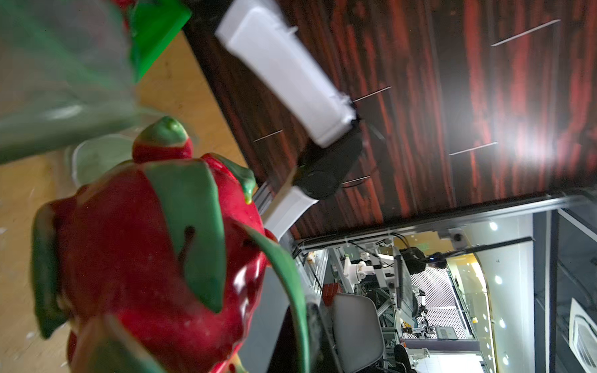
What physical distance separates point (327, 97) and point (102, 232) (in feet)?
0.793

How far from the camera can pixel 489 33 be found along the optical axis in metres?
0.517

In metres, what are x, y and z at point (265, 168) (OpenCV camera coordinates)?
(-0.117, -0.060, 0.816)

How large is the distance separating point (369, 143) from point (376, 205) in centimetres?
21.3

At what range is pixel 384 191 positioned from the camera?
2.467ft

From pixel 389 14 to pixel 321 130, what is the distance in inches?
17.87

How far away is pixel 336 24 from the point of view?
0.575 m

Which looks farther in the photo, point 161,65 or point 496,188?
point 496,188

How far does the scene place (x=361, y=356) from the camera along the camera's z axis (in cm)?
112.1

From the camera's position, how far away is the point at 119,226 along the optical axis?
0.089 meters

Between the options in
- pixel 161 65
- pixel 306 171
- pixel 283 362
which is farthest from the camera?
pixel 161 65

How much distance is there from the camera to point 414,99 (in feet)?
1.999

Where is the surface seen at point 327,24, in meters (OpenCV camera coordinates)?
(0.074, -0.392, 0.579)

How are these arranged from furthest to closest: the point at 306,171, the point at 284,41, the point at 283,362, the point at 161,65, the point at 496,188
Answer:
the point at 496,188, the point at 161,65, the point at 306,171, the point at 284,41, the point at 283,362

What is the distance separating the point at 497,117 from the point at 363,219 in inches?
18.21

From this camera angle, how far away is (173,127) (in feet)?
0.364

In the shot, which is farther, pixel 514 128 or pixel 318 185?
pixel 514 128

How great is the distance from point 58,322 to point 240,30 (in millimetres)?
237

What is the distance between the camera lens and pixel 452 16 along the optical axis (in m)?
0.518

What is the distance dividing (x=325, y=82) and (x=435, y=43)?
1.521ft

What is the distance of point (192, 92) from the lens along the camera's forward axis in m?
0.605

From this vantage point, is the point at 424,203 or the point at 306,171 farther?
the point at 424,203

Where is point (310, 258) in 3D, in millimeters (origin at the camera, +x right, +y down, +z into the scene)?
(56, 310, 1026)
